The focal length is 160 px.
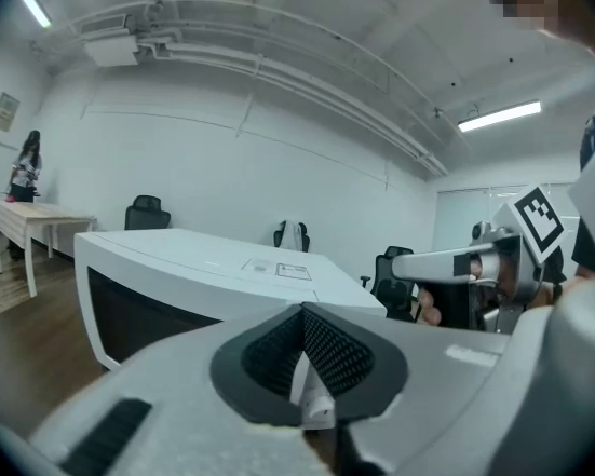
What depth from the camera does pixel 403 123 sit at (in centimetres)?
212.2

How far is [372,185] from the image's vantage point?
2500 millimetres

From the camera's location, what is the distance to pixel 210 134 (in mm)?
1610

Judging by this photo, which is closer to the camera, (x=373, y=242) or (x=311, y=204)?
(x=311, y=204)

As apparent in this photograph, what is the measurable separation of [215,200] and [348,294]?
6.320ft

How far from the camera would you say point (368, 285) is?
2599 mm

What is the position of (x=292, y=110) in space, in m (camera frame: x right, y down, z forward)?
(-0.076, -1.798, 1.918)

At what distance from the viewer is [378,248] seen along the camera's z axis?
2670 mm

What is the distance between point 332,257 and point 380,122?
207.3 centimetres

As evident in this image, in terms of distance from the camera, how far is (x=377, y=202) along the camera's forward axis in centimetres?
257.0

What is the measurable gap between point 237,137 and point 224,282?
2136 mm

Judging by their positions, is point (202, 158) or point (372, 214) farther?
point (372, 214)

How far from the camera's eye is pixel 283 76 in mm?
1360

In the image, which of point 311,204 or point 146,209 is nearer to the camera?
point 146,209

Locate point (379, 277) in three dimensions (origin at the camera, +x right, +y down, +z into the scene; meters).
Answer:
(1.004, 0.502, 1.872)

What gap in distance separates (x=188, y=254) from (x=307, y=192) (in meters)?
2.031

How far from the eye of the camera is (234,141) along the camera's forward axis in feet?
5.666

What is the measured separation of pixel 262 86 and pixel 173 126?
1330 millimetres

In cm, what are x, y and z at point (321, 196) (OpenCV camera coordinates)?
(33.1, -56.9, 219.9)

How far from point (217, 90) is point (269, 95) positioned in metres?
0.716

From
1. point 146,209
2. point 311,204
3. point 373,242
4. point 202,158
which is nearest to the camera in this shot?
point 146,209

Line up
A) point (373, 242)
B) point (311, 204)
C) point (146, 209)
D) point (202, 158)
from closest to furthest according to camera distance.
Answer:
1. point (146, 209)
2. point (202, 158)
3. point (311, 204)
4. point (373, 242)

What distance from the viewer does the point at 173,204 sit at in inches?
62.24
